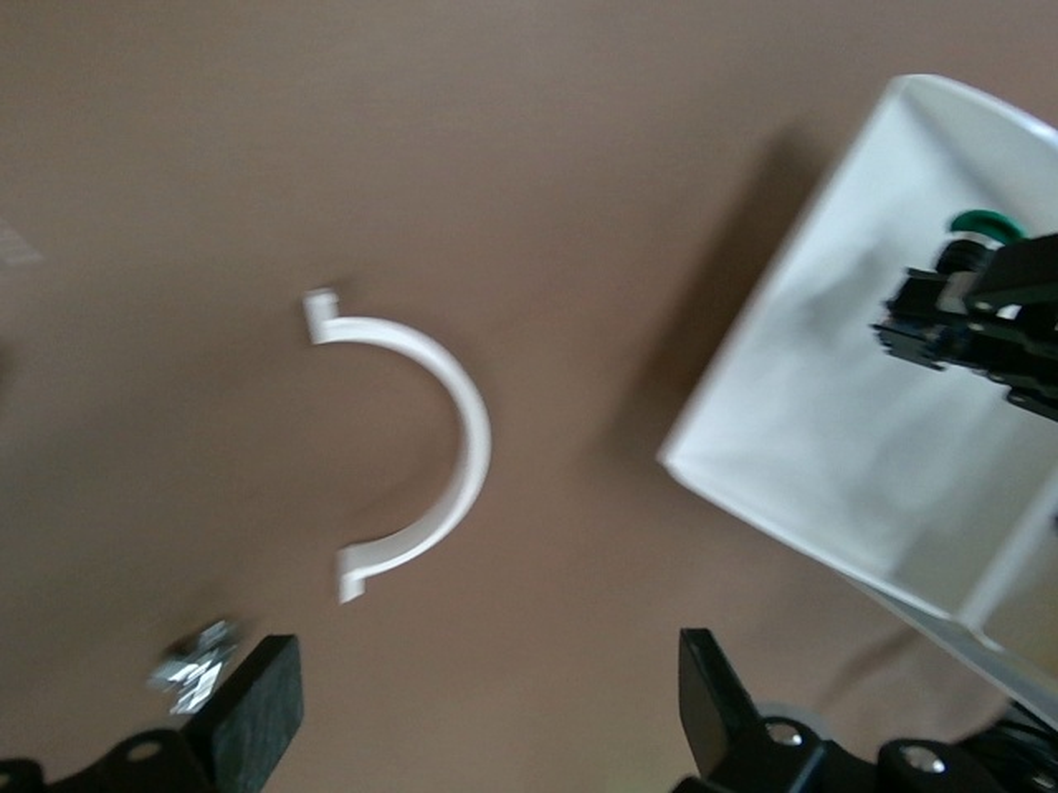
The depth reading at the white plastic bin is 0.463 meters.
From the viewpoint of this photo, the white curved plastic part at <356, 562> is 0.412 meters away.
